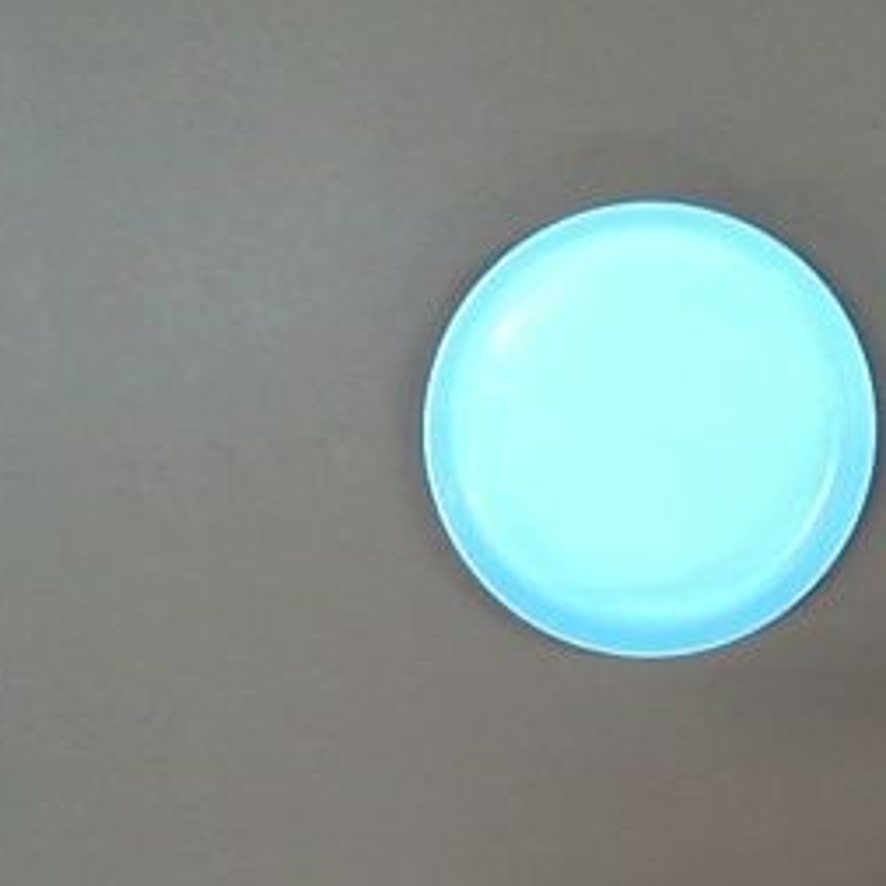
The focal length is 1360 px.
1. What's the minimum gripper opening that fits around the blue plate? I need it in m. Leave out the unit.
0.186
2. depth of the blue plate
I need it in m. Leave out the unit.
0.568
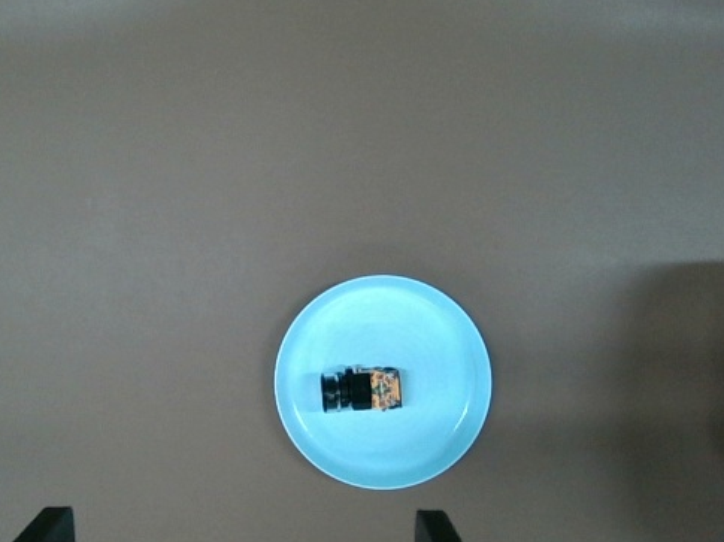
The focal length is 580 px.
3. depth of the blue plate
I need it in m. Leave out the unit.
0.509
